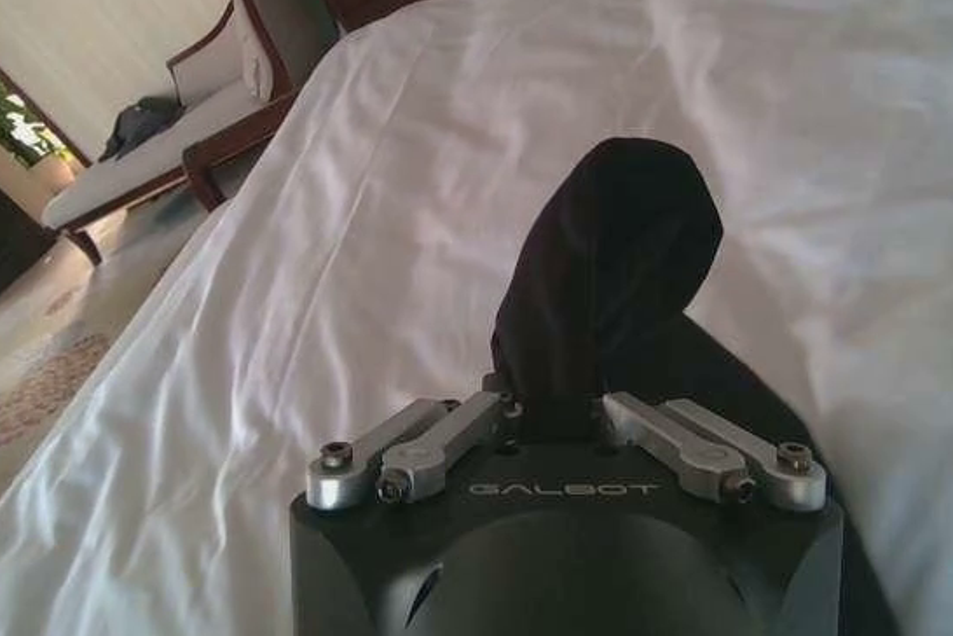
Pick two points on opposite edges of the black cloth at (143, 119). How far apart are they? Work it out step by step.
Actual size ≈ 44.4 cm
Edges: (106, 143), (175, 99)
Apparent size = sqrt((175 - 106)^2 + (143 - 99)^2) = 82 px
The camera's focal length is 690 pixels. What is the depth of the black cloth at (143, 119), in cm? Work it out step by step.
Depth = focal length * actual size / apparent size = 690 * 44.4 / 82 = 373.6 cm
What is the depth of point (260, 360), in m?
0.628
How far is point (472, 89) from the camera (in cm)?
92.1
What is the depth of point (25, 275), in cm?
428.7
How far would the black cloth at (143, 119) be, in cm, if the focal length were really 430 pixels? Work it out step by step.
Depth = focal length * actual size / apparent size = 430 * 44.4 / 82 = 232.8 cm
